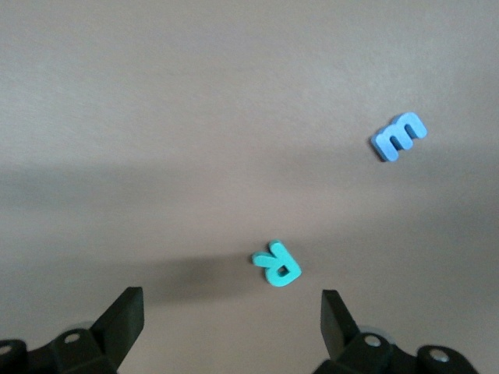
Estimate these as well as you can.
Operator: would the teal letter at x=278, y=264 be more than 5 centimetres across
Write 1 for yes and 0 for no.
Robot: 0
